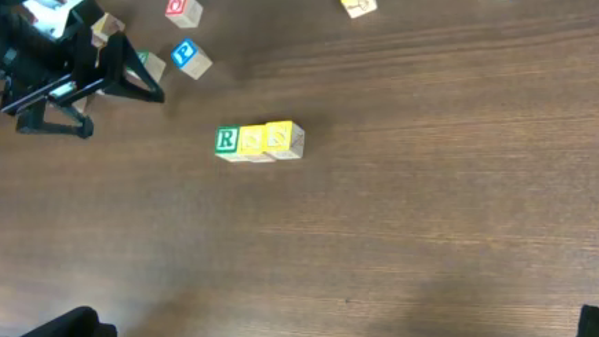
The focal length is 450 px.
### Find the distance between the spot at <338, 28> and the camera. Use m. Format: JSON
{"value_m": 0.493}

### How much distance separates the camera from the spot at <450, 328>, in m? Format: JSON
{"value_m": 0.362}

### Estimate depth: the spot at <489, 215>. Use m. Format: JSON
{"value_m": 0.372}

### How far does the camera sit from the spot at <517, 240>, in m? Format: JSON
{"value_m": 0.357}

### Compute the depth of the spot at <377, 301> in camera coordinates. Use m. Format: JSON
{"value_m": 0.394}

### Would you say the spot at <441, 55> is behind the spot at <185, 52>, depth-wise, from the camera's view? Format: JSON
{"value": false}

